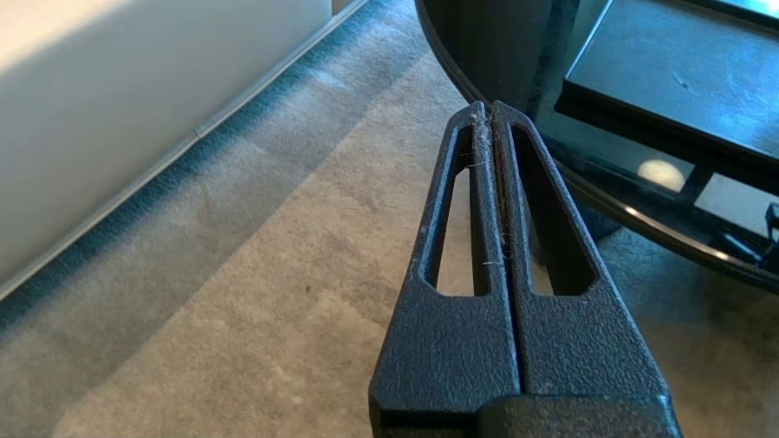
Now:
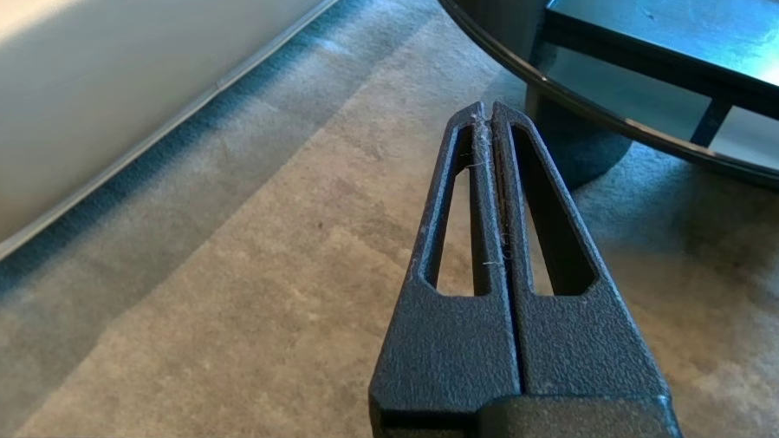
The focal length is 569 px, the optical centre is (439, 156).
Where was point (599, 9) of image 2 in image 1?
[625, 77]
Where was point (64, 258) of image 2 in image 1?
[24, 327]
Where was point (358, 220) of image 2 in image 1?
[349, 283]
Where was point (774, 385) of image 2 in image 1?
out of view
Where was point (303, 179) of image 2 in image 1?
[291, 234]
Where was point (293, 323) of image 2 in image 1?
[274, 409]
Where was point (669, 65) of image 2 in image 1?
[709, 150]
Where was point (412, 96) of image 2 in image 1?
[411, 137]
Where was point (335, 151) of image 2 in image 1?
[326, 200]
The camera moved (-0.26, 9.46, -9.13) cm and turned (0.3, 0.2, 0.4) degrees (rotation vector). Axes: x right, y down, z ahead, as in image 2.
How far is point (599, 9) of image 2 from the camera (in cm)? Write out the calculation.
Same point in image 1: (625, 77)
Lens distortion: small
Corrected for the turn = (625, 77) rotated by (-0.3, -0.2, -0.4) degrees = (622, 79)
Shift in y = 79 − 9 = 70 px
Pixels from centre = 79 − 156 = -77 px
Depth = (focal length × move down − pixels from centre × move ahead) / shift = (569 × 9.46 − (-77) × (-9.13)) / 70 = (5382.74 − 703.01) / 70 = 4679.73 / 70 = 66.9 cm
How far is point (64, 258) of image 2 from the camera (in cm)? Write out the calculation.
Same point in image 1: (24, 327)
Lens distortion: small
Corrected for the turn = (24, 327) rotated by (-0.3, -0.2, -0.4) degrees = (22, 334)
Shift in y = 334 − 258 = 76 px
Pixels from centre = 334 − 156 = 178 px
Depth = (focal length × move down − pixels from centre × move ahead) / shift = (569 × 9.46 − 178 × (-9.13)) / 76 = (5382.74 − (-1625.14)) / 76 = 7007.88 / 76 = 92.2 cm
